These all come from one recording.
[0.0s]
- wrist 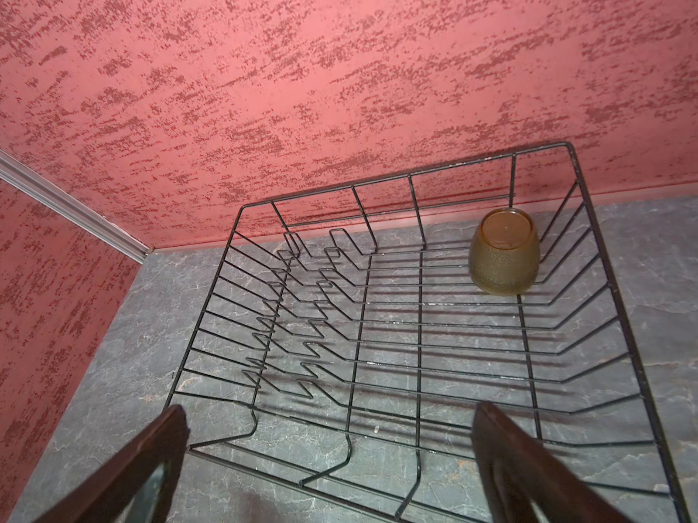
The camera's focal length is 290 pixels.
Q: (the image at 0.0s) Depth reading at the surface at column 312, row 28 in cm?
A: 28.6 centimeters
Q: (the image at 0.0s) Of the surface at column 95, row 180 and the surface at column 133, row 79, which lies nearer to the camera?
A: The surface at column 133, row 79
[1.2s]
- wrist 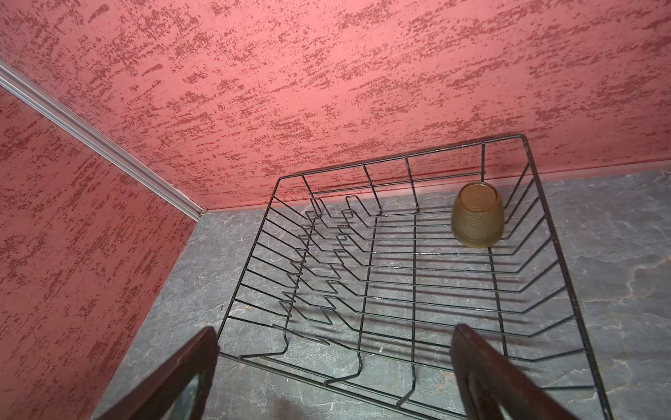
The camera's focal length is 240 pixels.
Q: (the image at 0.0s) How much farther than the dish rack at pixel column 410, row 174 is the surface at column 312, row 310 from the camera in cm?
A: 9.4 centimeters
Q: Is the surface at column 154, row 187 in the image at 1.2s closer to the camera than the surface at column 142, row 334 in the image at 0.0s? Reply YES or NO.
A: NO
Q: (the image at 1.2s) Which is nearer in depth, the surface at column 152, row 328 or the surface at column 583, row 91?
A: The surface at column 583, row 91
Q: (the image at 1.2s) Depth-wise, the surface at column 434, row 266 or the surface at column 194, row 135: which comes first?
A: The surface at column 434, row 266
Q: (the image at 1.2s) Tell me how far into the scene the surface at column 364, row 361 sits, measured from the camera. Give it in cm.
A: 38.4 centimeters
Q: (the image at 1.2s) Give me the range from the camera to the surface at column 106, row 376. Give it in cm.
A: 63.0 centimeters
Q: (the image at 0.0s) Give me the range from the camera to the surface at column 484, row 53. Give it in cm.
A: 29.3 centimeters
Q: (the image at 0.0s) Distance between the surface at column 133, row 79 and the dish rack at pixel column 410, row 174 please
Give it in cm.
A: 37.5 centimeters
